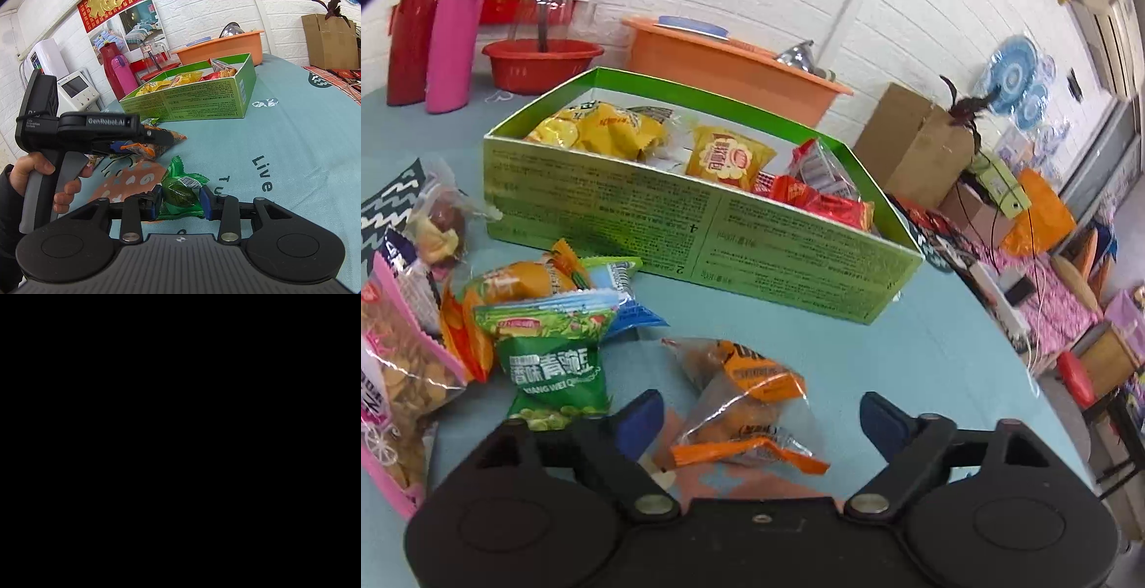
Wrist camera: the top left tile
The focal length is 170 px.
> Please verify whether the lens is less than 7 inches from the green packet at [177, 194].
Yes
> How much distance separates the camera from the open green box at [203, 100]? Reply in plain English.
The distance between the lens and the open green box at [203, 100] is 10.0 inches.
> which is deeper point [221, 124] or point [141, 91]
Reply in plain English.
Between point [221, 124] and point [141, 91], the object deeper in the scene is point [141, 91].
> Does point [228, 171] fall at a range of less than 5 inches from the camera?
No
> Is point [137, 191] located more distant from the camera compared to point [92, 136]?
Yes
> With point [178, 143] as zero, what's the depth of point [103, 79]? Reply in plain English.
Point [103, 79] is more remote from the camera than point [178, 143] by 21.3 inches.
